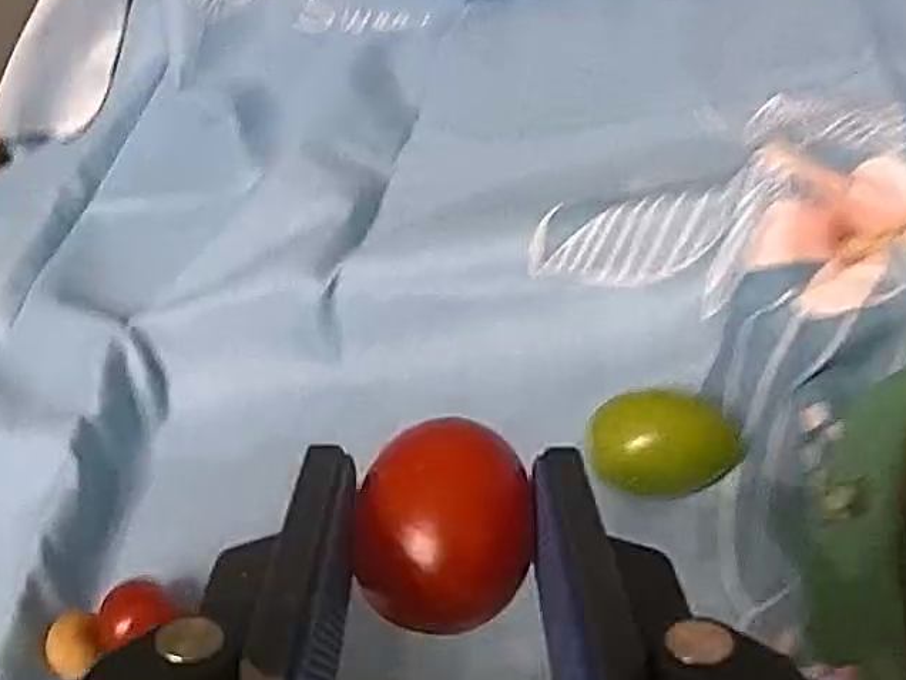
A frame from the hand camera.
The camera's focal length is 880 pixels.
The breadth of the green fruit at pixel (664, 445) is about 0.03 meters.
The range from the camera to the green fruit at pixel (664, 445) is 0.25 meters.
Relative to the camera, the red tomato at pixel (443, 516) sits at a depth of 0.11 meters.
